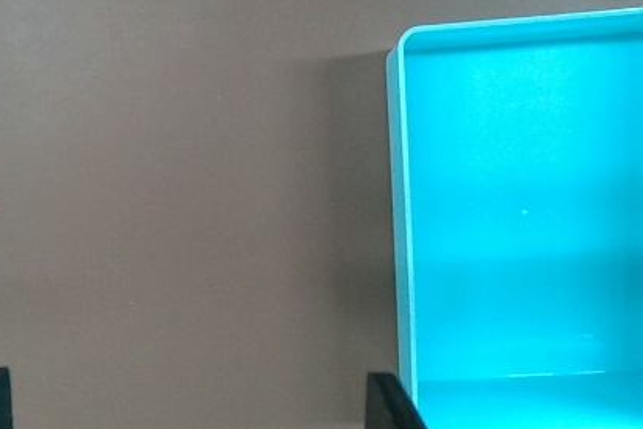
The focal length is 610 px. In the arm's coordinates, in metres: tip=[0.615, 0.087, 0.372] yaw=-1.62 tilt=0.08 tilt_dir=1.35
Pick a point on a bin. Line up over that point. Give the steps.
Bin: at (404, 224)
Spot straight below the gripper: (252, 189)
Offset right in the picture ≈ 0.117 m
Offset up in the picture ≈ -0.016 m
Picture right, in the arm's axes = (cos(yaw), sin(yaw)) = (cos(-1.62), sin(-1.62)) = (-0.049, -0.999)
Picture up, in the arm's axes = (-sin(yaw), cos(yaw)) = (0.999, -0.049)
Move = offset right · picture right + offset up · picture up = 0.117 · (-0.049, -0.999) + (-0.016) · (0.999, -0.049) = (-0.022, -0.116) m
Goal = tip + move = (0.615, 0.087) + (-0.022, -0.116) = (0.593, -0.029) m
Length of the move = √((-0.022)² + (-0.116)²) = 0.118 m
Already lined up (within 0.02 m)? 0.118 ≥ 0.02, so no
